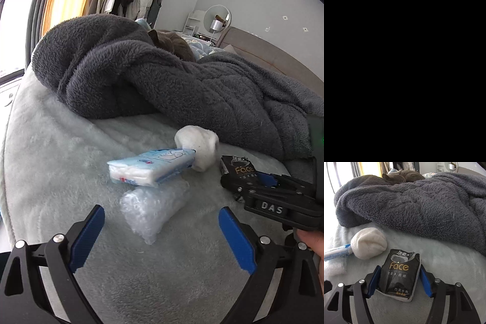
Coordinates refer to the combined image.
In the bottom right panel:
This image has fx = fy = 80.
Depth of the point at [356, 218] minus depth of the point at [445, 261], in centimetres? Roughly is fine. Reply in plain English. By about 7 cm.
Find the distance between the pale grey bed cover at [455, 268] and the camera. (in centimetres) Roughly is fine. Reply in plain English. I'd estimate 11 cm.
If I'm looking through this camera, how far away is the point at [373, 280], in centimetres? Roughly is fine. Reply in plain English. It's about 8 cm away.
